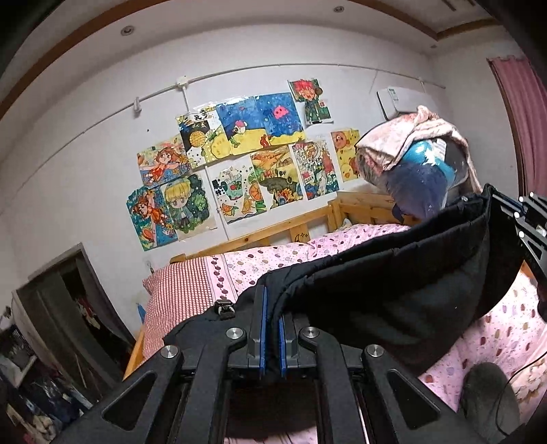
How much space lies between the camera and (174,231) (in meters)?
1.168

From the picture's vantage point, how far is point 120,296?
1.158 m

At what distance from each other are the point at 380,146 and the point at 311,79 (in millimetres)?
885

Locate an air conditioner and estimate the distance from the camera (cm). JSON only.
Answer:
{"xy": [403, 101], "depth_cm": 120.0}

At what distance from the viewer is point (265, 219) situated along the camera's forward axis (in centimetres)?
129.3

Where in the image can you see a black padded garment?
(393, 287)

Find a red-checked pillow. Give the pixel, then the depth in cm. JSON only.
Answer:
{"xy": [178, 294], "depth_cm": 55.8}

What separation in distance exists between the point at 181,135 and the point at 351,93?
1.256 meters

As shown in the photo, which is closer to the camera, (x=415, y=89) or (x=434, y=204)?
(x=434, y=204)

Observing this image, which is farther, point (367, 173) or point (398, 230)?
point (367, 173)

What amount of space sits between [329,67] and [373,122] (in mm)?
554

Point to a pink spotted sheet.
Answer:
[496,345]

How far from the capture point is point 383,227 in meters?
0.748

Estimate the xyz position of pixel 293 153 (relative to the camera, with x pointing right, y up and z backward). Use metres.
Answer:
(0.146, 0.524, -1.249)

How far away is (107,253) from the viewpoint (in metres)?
1.081

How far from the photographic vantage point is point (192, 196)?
1154 millimetres

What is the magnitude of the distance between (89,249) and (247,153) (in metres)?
1.227

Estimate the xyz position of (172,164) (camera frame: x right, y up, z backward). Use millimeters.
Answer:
(-558, 421, -1082)

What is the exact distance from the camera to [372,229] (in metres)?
0.780

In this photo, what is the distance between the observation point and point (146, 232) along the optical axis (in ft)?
3.696
